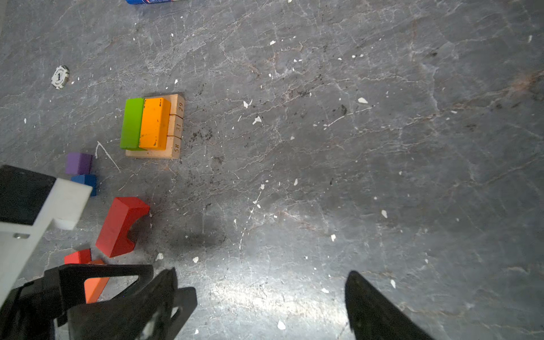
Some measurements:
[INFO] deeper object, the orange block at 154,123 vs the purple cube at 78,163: The purple cube
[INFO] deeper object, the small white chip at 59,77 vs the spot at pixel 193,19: The small white chip at 59,77
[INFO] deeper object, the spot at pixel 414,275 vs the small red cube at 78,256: The small red cube at 78,256
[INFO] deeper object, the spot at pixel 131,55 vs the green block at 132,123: The spot at pixel 131,55
